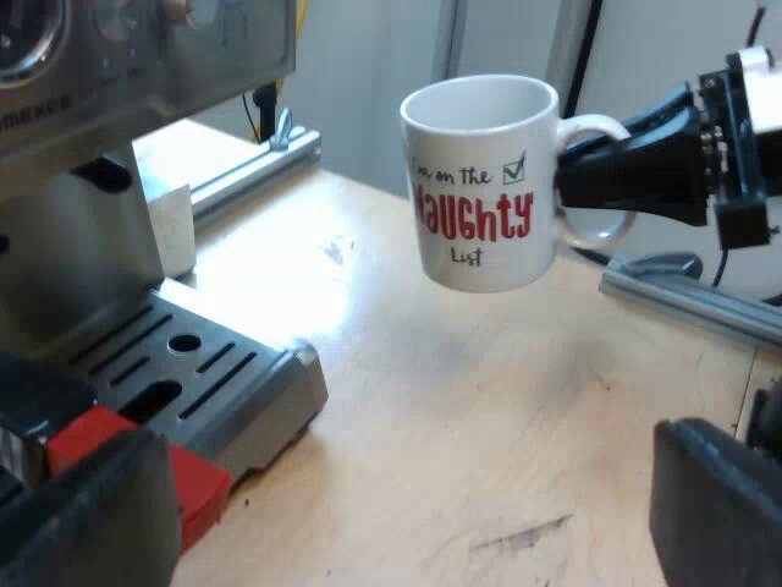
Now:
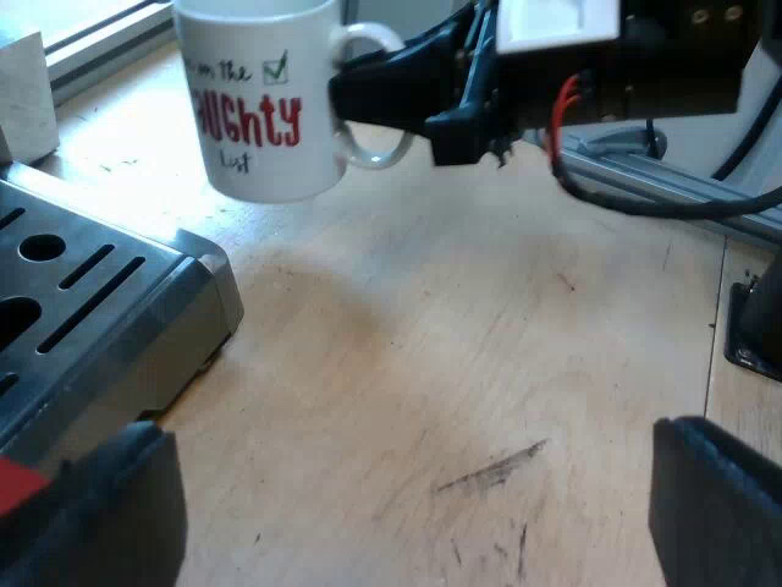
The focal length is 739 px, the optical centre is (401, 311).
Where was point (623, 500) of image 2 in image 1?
[636, 568]
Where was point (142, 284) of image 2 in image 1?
[254, 372]
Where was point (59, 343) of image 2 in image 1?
[193, 412]
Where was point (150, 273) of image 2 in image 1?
[260, 364]
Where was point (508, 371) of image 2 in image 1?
[544, 455]
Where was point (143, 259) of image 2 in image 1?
[255, 354]
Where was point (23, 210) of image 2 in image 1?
[172, 315]
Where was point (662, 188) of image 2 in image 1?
[700, 305]
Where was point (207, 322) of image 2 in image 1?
[299, 402]
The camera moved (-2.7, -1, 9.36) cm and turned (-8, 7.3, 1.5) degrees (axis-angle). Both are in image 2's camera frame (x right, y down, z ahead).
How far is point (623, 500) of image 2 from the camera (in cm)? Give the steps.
Match in image 1: (636, 568)
Lens distortion: small
Corrected for the turn = (636, 568) rotated by (8, -7.3, -1.5) degrees = (534, 446)
Disparity in x = 534 − 623 = -89 px
Pixels from centre = 534 − 401 = 133 px
Depth = (focal length × move right − pixels from centre × move ahead) / disparity = (739 × (-2.7) − 133 × 9.36) / (-89) = (-1995.3 − 1244.88) / (-89) = -3240.18 / (-89) = 36.4 cm
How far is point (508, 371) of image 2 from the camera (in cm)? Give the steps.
Match in image 1: (544, 455)
Lens distortion: small
Corrected for the turn = (544, 455) rotated by (8, -7.3, -1.5) degrees = (449, 346)
Disparity in x = 449 − 508 = -59 px
Pixels from centre = 449 − 401 = 48 px
Depth = (focal length × move right − pixels from centre × move ahead) / disparity = (739 × (-2.7) − 48 × 9.36) / (-59) = (-1995.3 − 449.28) / (-59) = -2444.58 / (-59) = 41.4 cm
